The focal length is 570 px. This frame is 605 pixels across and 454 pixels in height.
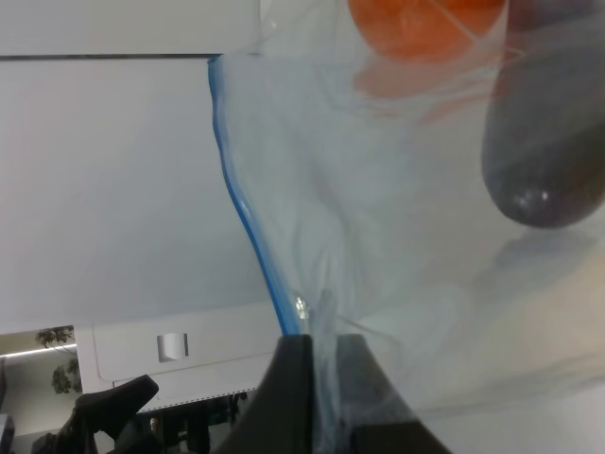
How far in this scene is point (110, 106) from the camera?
0.519m

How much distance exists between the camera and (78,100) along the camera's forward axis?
0.516m

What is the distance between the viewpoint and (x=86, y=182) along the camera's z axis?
21.28 inches

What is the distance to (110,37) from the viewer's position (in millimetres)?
502

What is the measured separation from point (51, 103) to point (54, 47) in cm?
4.8

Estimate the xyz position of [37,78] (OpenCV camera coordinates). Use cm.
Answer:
(-23.3, -13.0, 50.7)

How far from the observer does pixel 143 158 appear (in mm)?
538

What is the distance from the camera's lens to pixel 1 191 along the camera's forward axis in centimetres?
53.1

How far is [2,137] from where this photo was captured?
0.517 m

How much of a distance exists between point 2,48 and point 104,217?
6.64 inches

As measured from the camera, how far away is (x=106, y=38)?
50.3 cm

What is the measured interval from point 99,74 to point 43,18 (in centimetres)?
6.2

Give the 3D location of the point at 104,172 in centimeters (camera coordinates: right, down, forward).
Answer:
(-18.6, -5.1, 53.9)

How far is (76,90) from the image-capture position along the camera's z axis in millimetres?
513

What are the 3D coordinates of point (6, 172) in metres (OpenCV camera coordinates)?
(-0.270, -0.050, 0.527)
